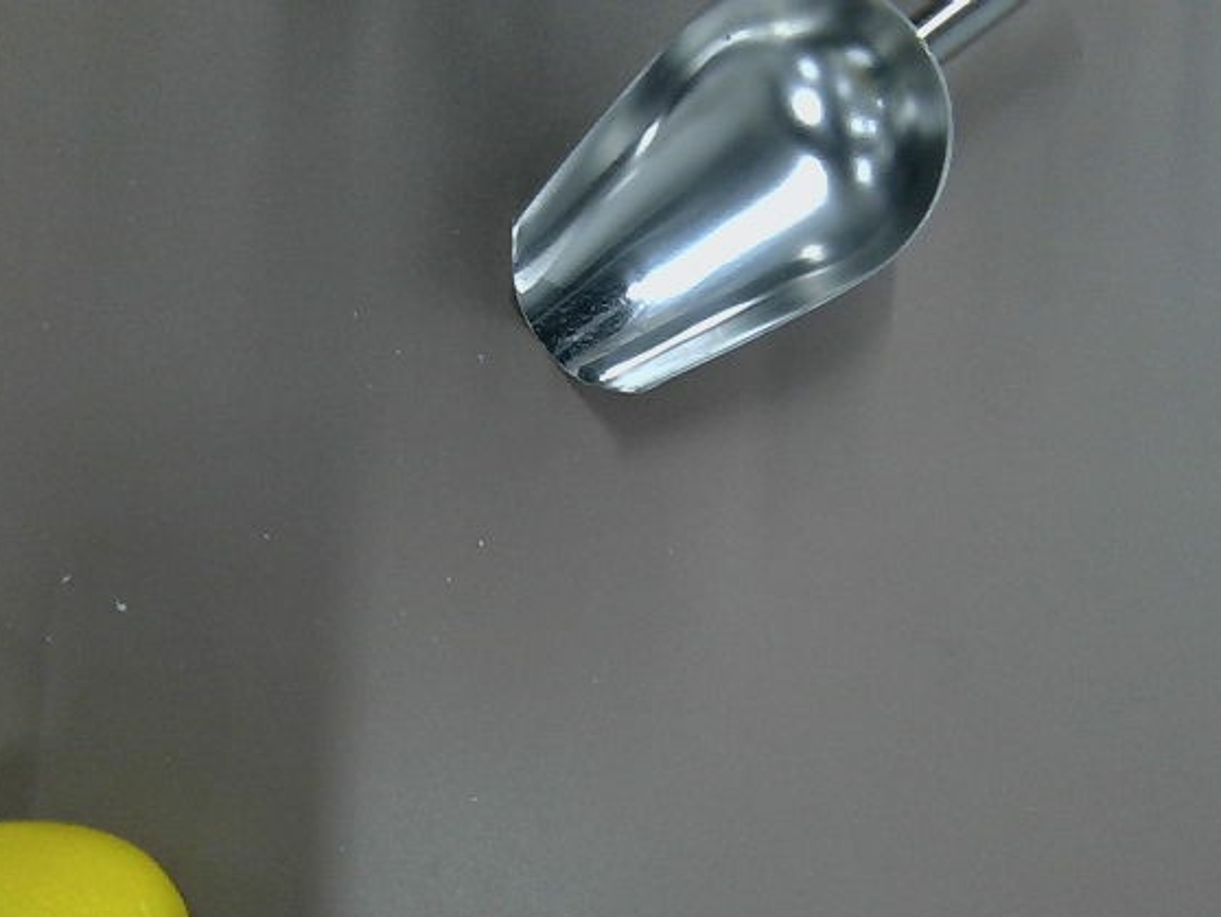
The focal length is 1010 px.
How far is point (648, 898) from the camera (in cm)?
35.0
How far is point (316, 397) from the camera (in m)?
0.338
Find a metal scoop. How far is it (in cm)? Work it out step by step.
Pixel: (771, 163)
Opposite edges: (662, 55), (876, 269)
Span in pixels = √((876 − 662)² + (269 − 55)²) = 303 px
Physical span ≈ 9.5 cm
Depth = focal length × physical span ÷ span in pixels = 1010 × 9.5 ÷ 303 = 31.7 cm
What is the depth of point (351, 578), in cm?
33.9
